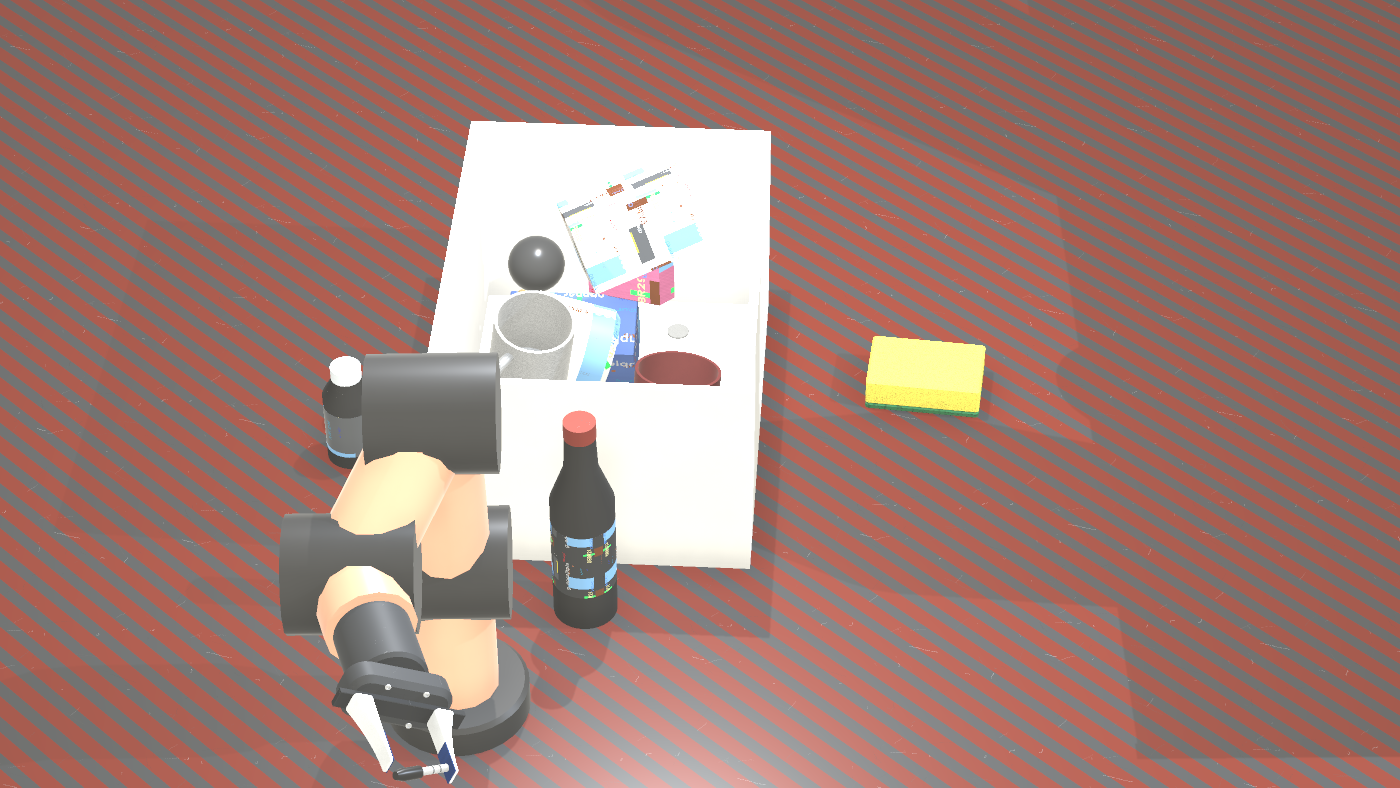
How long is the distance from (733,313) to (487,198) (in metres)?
0.282

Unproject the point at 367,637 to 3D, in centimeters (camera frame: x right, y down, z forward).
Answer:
(-26.1, 19.1, 260.0)

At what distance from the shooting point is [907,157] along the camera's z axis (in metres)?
3.626

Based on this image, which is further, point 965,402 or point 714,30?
point 714,30

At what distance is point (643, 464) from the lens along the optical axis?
3.058m

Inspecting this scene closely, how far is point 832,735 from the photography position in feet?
9.760

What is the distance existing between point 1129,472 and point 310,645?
81.6 centimetres

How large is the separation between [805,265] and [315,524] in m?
0.941

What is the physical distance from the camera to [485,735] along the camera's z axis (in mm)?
2943

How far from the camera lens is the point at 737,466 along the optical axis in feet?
10.015

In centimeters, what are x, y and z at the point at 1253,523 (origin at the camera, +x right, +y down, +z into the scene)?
(53.3, 12.5, 318.3)

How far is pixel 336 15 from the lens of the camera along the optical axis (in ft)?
12.585

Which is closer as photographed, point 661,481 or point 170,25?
point 661,481

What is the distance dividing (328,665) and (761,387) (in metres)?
0.541

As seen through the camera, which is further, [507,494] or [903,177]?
[903,177]

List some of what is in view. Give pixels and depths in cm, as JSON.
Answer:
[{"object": "bottle", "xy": [583, 531], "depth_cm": 299.6}]

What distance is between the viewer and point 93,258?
3496 millimetres

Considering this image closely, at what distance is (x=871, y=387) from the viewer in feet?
10.803
